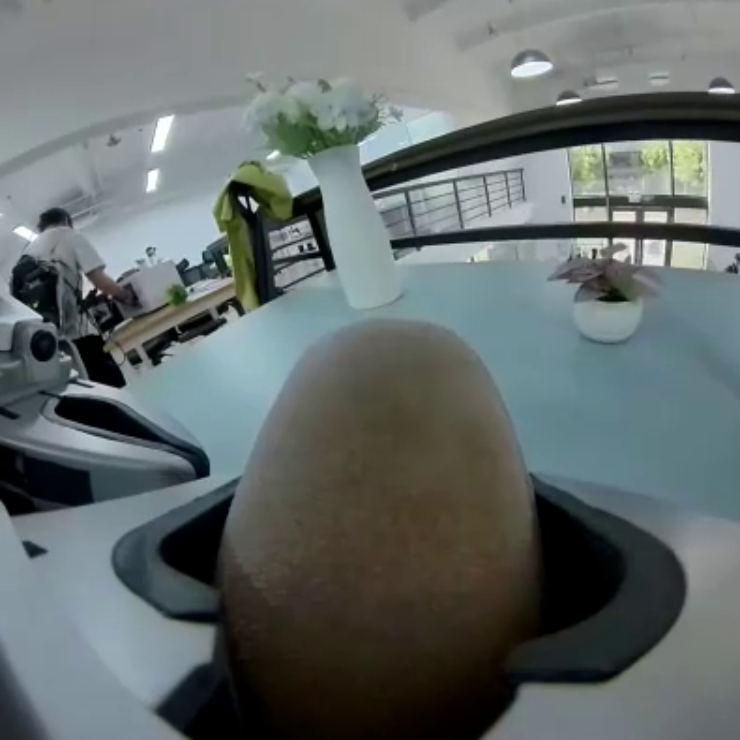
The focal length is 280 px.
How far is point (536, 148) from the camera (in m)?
0.443
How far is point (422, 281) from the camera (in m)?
0.482
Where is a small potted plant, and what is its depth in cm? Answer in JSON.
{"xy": [607, 302], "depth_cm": 19.2}
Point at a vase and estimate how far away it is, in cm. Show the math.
Pixel: (371, 280)
Edges: (328, 236), (381, 219)
Size in the image = sqrt((381 - 328)^2 + (236 - 219)^2) = 56 px
Physical size ≈ 8.2 cm
Distance = focal length * physical size / size in the image = 280 * 8.2 / 56 = 41.0 cm
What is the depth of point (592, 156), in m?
4.680
